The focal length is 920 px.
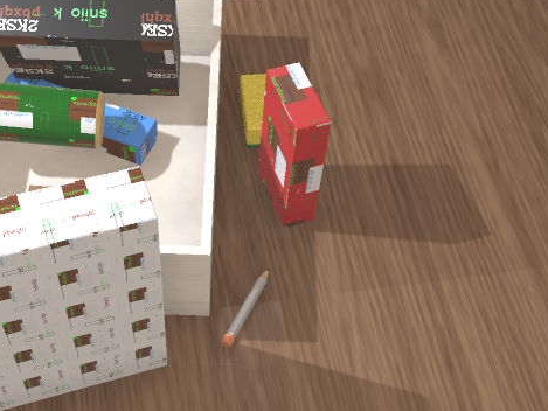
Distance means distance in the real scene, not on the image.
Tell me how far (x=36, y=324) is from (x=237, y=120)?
1.464 feet

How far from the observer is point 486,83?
1.220 meters

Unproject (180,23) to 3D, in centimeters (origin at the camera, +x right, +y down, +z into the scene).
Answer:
(-11.9, -22.9, 116.9)

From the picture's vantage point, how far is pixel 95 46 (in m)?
1.020

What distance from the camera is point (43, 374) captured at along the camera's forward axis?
87.2cm

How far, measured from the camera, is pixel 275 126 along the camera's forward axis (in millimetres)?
992

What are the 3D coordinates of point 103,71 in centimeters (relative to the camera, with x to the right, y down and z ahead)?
(-20.4, -15.9, 109.4)

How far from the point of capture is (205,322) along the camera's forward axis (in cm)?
97.9

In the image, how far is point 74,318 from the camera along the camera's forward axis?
2.659ft

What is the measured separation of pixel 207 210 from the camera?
920 millimetres

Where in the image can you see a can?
(47, 116)

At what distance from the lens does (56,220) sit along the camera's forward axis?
0.727 metres
